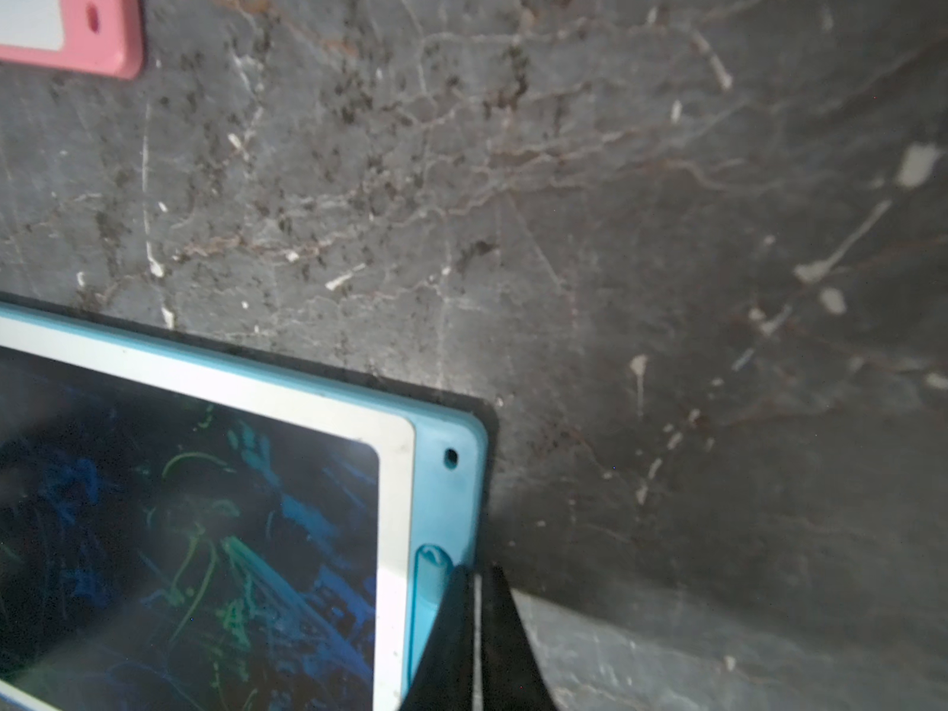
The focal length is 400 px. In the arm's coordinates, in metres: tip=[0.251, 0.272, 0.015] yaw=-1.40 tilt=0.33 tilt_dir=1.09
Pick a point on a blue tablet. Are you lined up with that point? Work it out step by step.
Blue tablet: at (204, 522)
Going straight down, the gripper lands at: (493, 571)
Error right in the picture: about -0.088 m
Error up in the picture: about -0.002 m
Picture right, in the arm's axes = (cos(yaw), sin(yaw)) = (cos(-1.40), sin(-1.40)) = (0.170, -0.985)
Picture up, in the arm's axes = (-sin(yaw), cos(yaw)) = (0.985, 0.170)
Move = error right * picture right + error up * picture up = -0.088 * (0.170, -0.985) + (-0.002) * (0.985, 0.170) = (-0.017, 0.086) m
Goal = tip + move = (0.251, 0.272) + (-0.017, 0.086) = (0.234, 0.358) m
Distance to move = sqrt((-0.017)^2 + 0.086^2) = 0.088 m
Lined up (within 0.02 m)? 0.088 >= 0.02, so no
